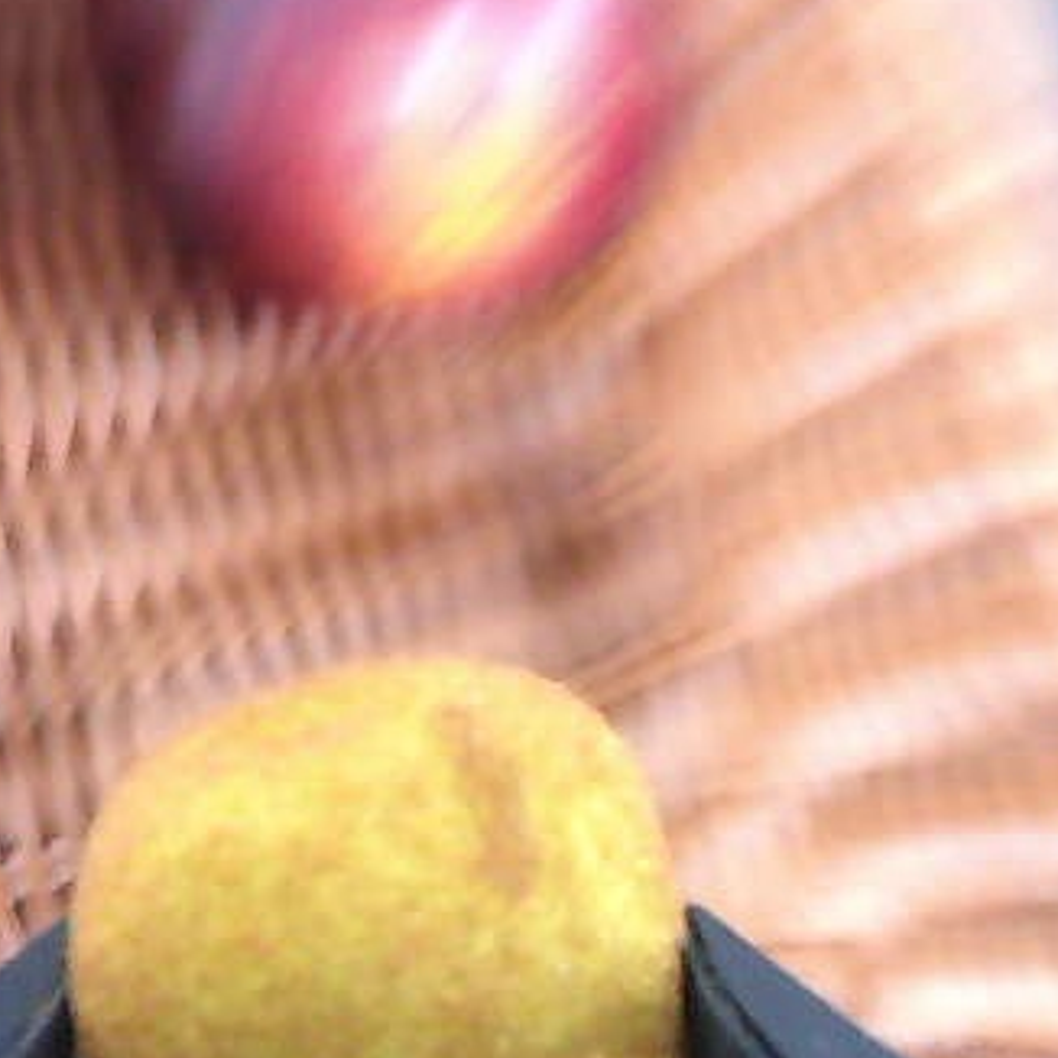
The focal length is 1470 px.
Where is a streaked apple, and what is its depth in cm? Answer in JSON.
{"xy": [387, 73], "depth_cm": 15.0}
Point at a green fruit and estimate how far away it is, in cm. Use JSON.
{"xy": [374, 975], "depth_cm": 10.7}
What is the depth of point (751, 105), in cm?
17.3
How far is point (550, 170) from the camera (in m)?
0.157
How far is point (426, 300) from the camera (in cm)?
16.8
